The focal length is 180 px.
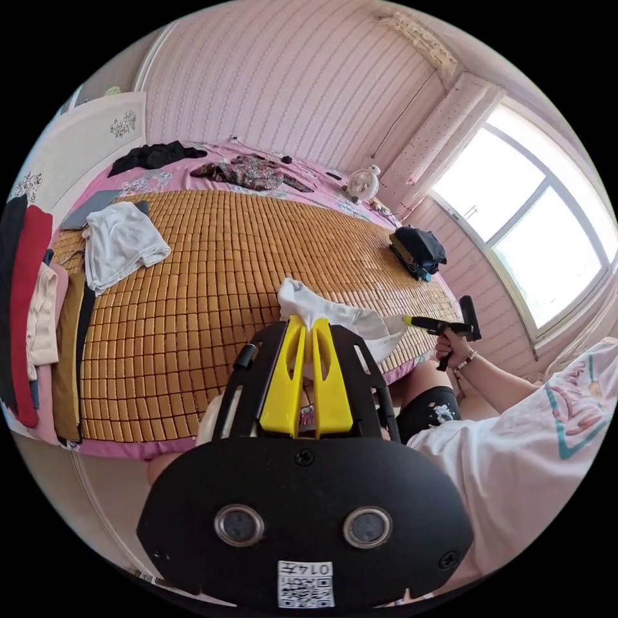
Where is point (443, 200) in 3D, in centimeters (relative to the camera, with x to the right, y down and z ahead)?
(144.9, -125.1, 145.5)

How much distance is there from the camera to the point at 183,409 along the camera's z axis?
0.246m

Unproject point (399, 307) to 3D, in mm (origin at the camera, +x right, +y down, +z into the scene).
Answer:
(341, -25, 662)

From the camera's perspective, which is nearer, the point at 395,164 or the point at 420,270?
the point at 420,270

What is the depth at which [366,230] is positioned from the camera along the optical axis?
0.939 meters

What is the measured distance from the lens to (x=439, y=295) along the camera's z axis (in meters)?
0.943

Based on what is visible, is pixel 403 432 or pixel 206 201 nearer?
pixel 403 432

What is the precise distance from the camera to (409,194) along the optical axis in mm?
1548

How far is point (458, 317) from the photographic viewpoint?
92.9 cm

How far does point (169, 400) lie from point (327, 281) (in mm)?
509

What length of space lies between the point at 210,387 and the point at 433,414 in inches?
20.17

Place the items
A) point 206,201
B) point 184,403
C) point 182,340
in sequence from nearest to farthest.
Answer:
point 184,403 < point 182,340 < point 206,201

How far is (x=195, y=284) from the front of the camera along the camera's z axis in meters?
0.372

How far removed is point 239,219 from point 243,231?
7.1cm

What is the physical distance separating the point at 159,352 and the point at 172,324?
0.214 feet

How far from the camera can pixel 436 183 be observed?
141.3 cm

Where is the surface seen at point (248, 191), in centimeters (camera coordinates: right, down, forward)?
(-28.6, -55.2, 68.2)

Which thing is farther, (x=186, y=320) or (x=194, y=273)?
(x=194, y=273)

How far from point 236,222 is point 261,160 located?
708 millimetres

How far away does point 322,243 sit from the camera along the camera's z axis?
2.189 ft

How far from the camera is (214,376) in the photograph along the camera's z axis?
30.0 centimetres

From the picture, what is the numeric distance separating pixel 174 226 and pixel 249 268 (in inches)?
11.63

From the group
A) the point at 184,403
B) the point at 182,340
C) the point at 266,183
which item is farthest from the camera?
the point at 266,183
